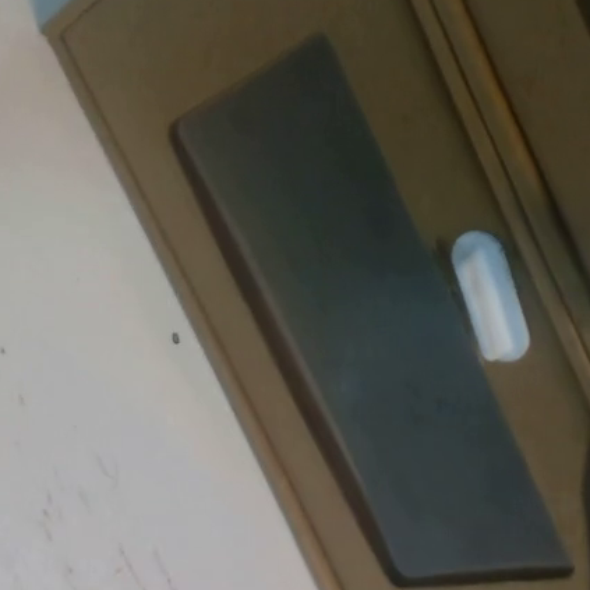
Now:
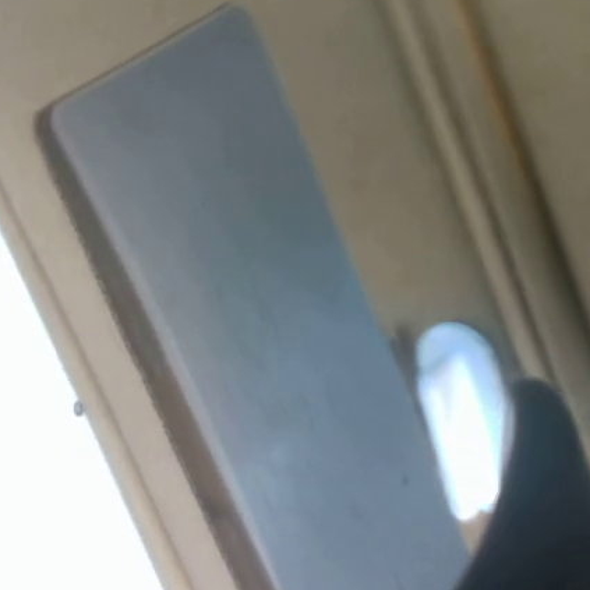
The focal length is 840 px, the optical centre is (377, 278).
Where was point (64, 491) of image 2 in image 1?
[176, 403]
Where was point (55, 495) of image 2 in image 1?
[169, 406]
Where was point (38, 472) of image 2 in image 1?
[157, 387]
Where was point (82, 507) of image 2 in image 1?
[190, 416]
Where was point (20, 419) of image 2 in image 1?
[142, 346]
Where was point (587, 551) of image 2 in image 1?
on the gripper
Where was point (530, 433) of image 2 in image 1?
on the gripper
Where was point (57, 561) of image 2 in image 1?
[175, 454]
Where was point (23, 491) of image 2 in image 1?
[147, 400]
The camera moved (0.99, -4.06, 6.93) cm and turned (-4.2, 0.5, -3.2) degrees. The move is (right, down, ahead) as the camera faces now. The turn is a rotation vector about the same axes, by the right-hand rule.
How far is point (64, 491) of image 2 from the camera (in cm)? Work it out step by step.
Same point in image 1: (176, 403)
Lens distortion: small
Corrected for the turn = (176, 403) rotated by (4.2, -0.5, 3.2) degrees = (165, 329)
Shift in y = 329 − 491 = -162 px
Pixels from centre = 329 − 278 = 51 px
Depth = (focal length × move down − pixels from centre × move ahead) / shift = (840 × (-4.06) − 51 × 6.93) / (-162) = (-3410.4 − 353.43) / (-162) = -3763.83 / (-162) = 23.2 cm
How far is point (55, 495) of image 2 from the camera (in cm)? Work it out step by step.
Same point in image 1: (169, 406)
Lens distortion: small
Corrected for the turn = (169, 406) rotated by (4.2, -0.5, 3.2) degrees = (158, 332)
Shift in y = 332 − 495 = -163 px
Pixels from centre = 332 − 278 = 54 px
Depth = (focal length × move down − pixels from centre × move ahead) / shift = (840 × (-4.06) − 54 × 6.93) / (-163) = (-3410.4 − 374.22) / (-163) = -3784.62 / (-163) = 23.2 cm
